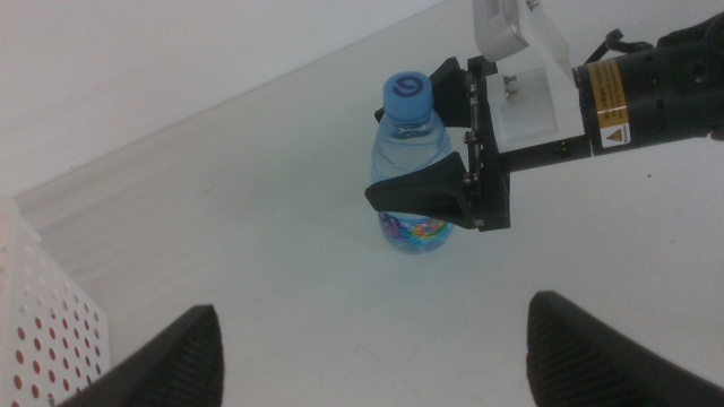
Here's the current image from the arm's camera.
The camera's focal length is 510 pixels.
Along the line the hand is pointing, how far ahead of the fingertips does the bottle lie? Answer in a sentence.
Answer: To be level with the bottle, the gripper must still advance 25.1 cm.
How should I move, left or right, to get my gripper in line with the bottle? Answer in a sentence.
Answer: Relative to my fingers, the bottle is on my right.
